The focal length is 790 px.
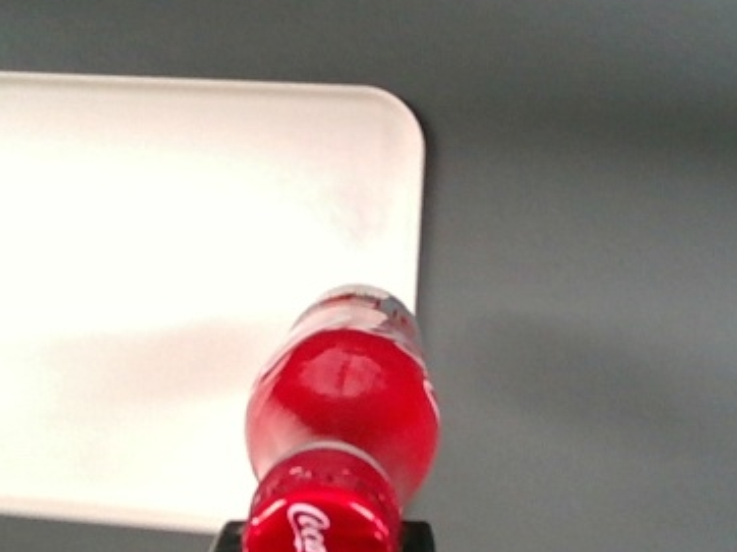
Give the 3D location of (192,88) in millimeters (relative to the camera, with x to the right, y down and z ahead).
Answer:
(-101, -108, 453)

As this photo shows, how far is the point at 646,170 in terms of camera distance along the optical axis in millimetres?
445

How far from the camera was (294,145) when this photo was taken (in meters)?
0.453

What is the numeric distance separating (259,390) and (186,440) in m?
0.305

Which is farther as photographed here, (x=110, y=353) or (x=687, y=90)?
(x=110, y=353)

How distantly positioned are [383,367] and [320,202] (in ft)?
0.924

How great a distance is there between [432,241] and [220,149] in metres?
0.133

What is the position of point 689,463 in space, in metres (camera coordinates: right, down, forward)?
(0.189, 0.110, 0.457)

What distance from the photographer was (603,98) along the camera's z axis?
0.443 metres

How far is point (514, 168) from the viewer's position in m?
0.448

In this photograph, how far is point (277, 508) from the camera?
12.7 cm

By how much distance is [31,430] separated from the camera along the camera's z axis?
47.6cm

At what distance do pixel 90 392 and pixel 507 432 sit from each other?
252mm

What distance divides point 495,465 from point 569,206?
0.517ft

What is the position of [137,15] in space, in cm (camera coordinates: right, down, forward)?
(-13.3, -15.0, 45.2)

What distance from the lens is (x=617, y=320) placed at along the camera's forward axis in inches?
17.82

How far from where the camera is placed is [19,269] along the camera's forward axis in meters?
0.468

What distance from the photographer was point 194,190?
45.8cm

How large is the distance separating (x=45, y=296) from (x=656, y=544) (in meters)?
0.394
